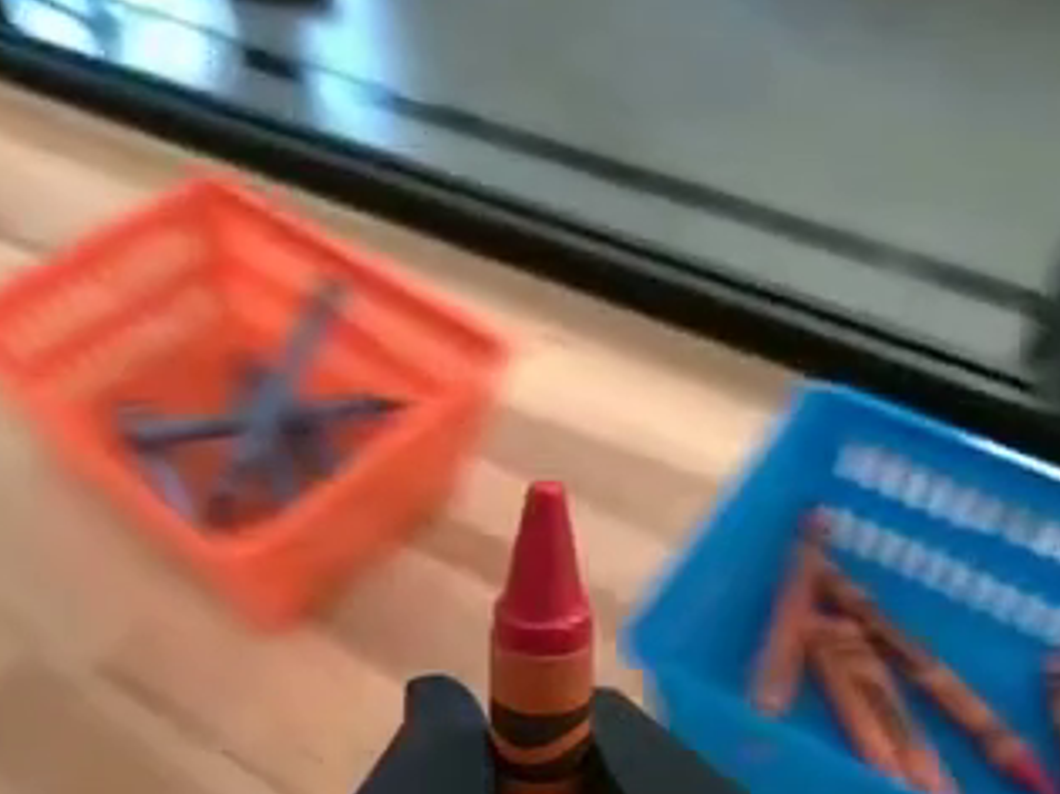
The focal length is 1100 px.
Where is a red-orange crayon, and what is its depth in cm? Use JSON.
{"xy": [933, 677], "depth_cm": 30.2}
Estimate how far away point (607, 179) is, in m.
2.04
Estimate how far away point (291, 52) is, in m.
2.41
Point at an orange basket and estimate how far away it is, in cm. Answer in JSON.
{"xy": [139, 317], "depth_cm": 39.3}
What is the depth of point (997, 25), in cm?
237.4
